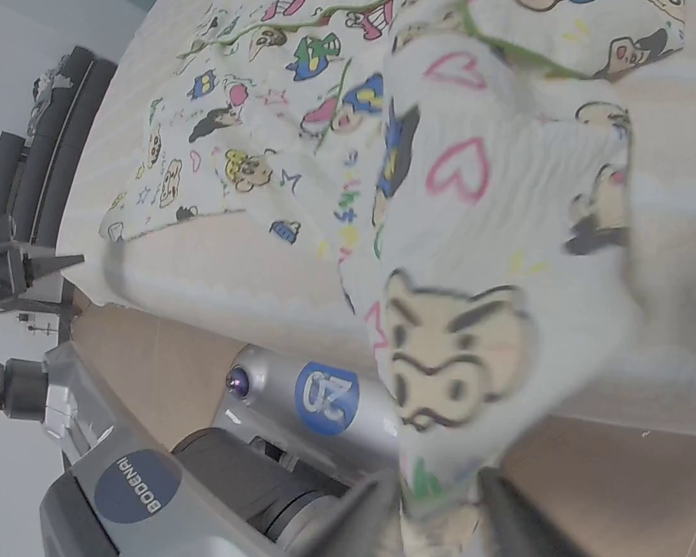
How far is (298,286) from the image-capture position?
214 millimetres

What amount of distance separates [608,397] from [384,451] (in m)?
0.292

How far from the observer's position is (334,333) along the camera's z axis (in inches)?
7.74

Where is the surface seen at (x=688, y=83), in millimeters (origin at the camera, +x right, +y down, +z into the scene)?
(162, -107, 95)

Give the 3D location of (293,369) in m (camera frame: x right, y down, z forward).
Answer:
(-0.073, 0.117, 0.427)

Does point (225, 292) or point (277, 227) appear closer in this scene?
point (277, 227)

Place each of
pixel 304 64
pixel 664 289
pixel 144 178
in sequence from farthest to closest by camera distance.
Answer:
pixel 144 178, pixel 304 64, pixel 664 289

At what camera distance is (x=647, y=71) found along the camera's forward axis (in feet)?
0.357

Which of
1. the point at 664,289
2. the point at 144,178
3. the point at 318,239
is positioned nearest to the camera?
the point at 664,289

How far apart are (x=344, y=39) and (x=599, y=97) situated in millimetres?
194

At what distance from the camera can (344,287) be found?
188 mm

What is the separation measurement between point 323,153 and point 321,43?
11.4 cm

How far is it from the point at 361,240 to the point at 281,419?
346 mm

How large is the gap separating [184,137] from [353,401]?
34.3 cm

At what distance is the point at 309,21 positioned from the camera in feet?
0.847

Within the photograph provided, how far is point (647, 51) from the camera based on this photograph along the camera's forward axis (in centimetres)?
10.7

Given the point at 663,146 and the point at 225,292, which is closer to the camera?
the point at 663,146

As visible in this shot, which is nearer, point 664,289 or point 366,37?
point 664,289

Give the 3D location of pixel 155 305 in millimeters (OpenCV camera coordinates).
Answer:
(-214, 26, 349)

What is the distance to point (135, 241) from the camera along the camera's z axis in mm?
383

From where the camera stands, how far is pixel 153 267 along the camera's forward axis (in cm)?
34.4

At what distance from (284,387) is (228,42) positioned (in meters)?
0.415

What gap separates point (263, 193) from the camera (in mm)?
243
